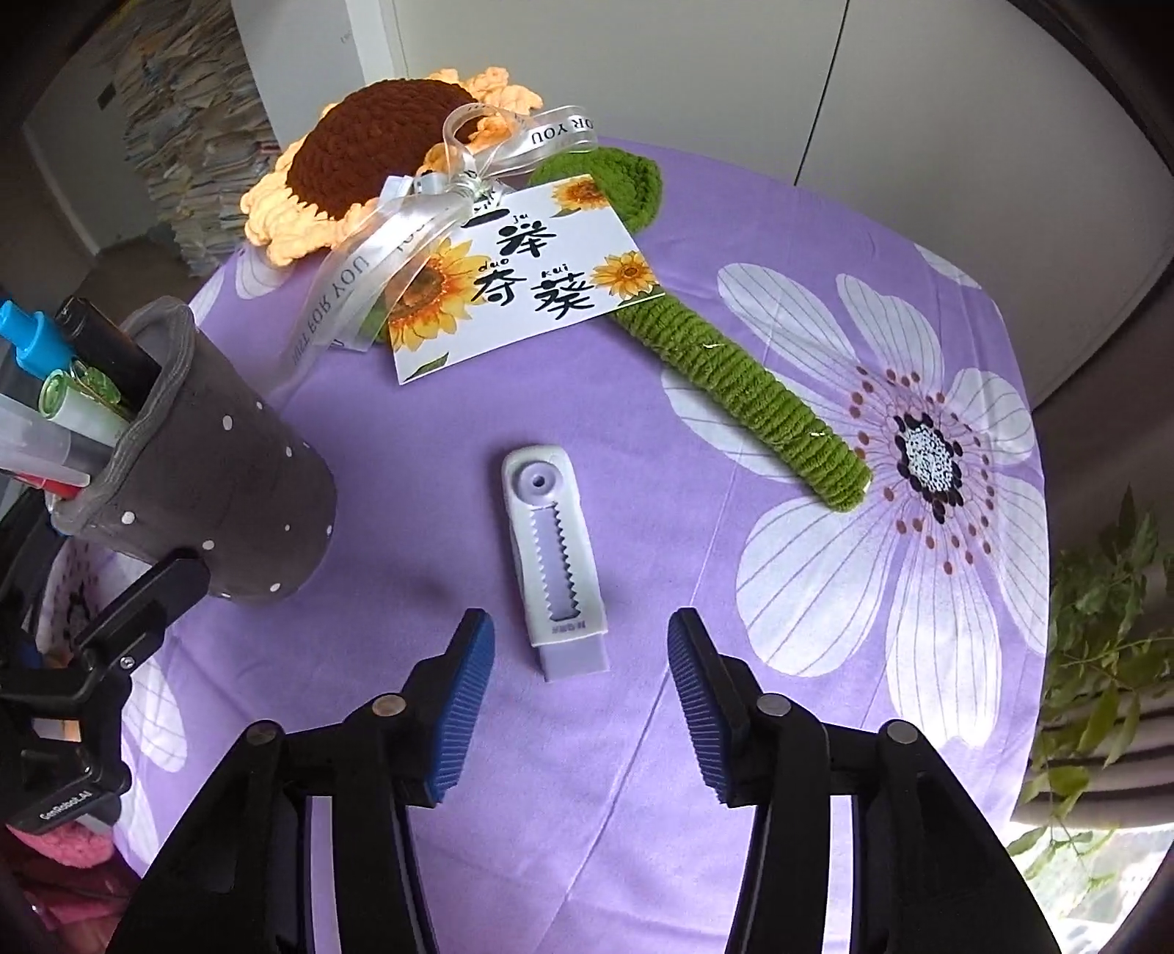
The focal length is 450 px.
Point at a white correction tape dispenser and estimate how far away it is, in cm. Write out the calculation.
Location: (548, 528)
Edges: (530, 446), (577, 674)
Span in pixels = √((577 − 530)² + (674 − 446)²) = 233 px
True span ≈ 7.7 cm
Distance = focal length × true span / span in pixels = 450 × 7.7 / 233 = 14.9 cm
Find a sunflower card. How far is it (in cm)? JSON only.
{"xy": [548, 260], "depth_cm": 17.1}
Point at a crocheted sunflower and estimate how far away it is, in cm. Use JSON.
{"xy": [307, 203], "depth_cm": 18.9}
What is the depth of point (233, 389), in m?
0.100
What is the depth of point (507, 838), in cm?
11.8
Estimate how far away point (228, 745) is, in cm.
12.3
